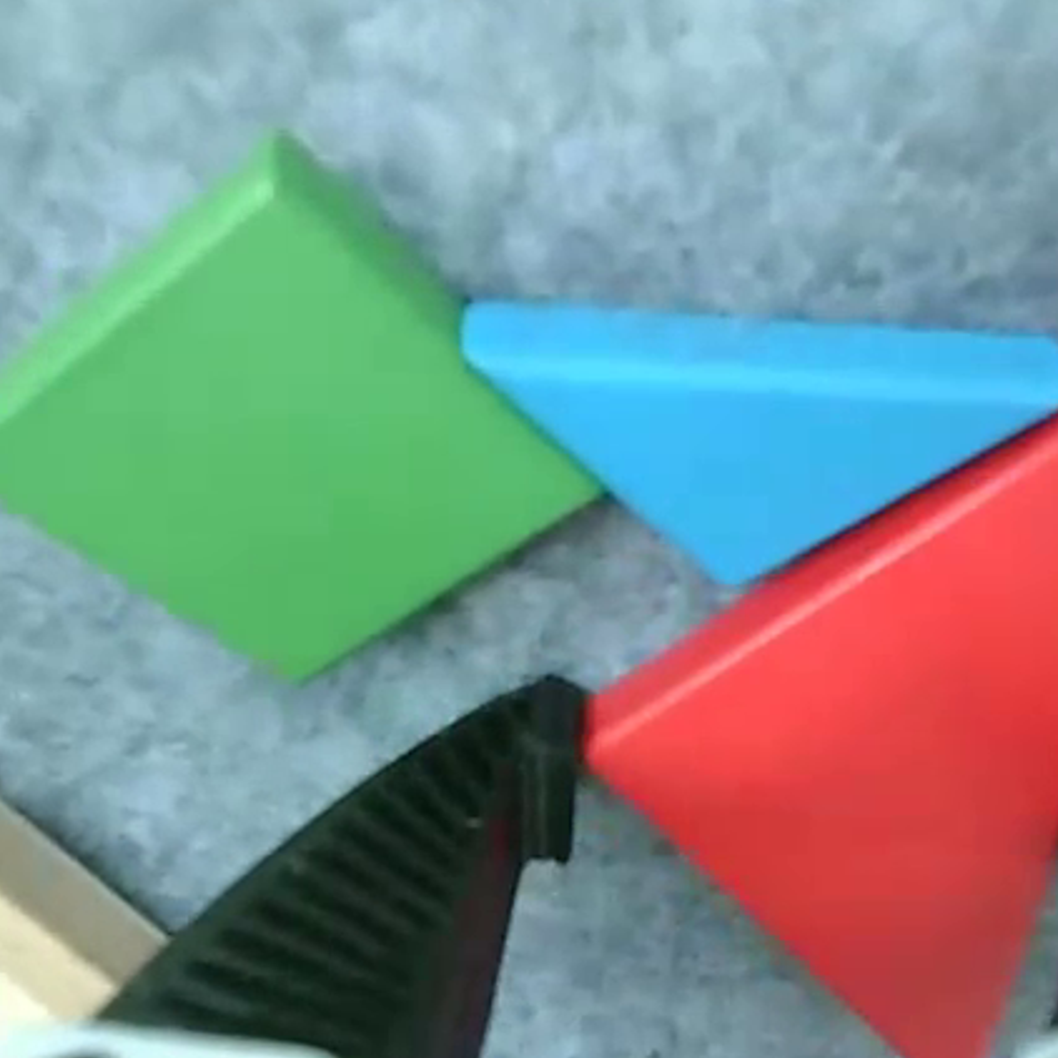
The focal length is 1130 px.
The physical width of the green square comes out to 0.035 meters.
